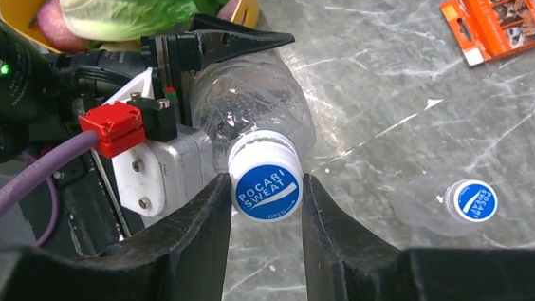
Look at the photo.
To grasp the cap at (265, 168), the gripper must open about 1.1 inches.
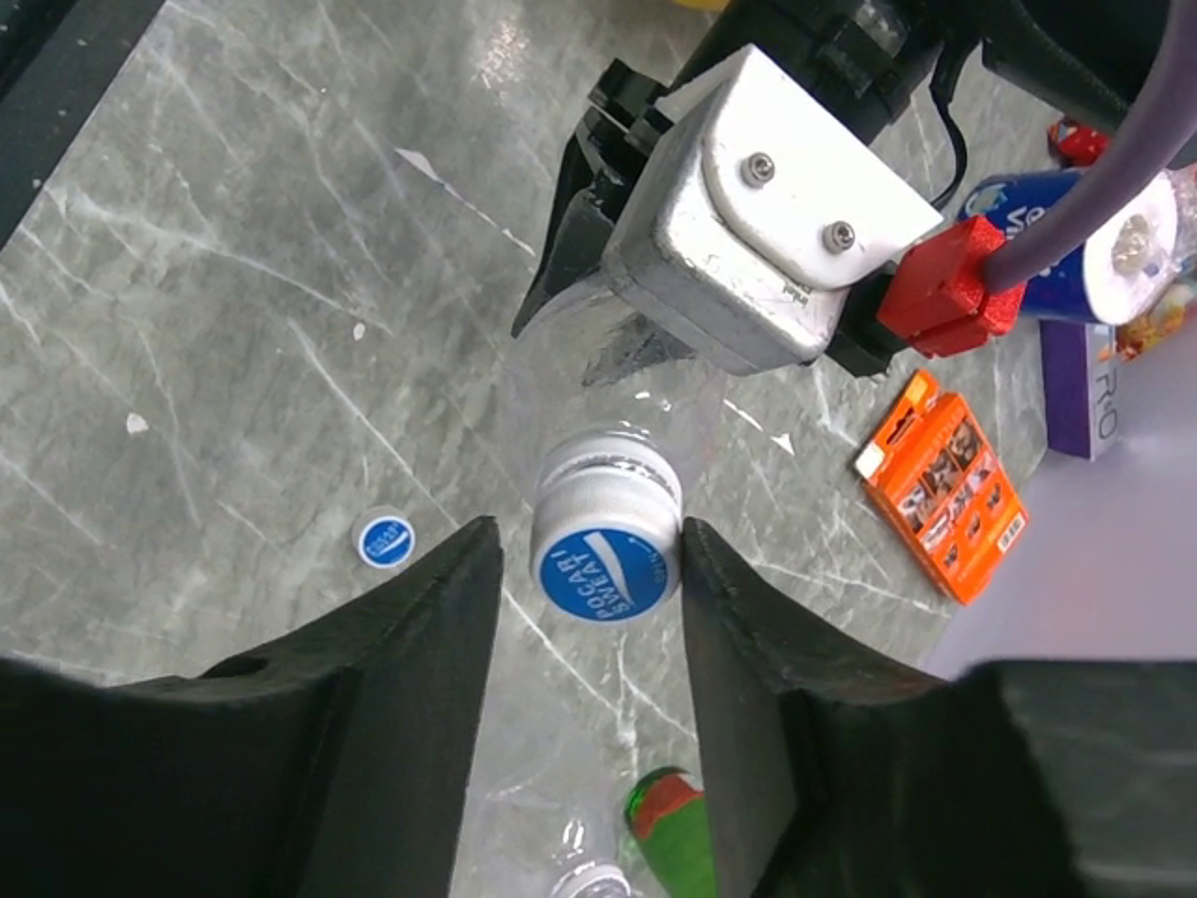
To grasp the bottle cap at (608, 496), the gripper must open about 1.1 inches.
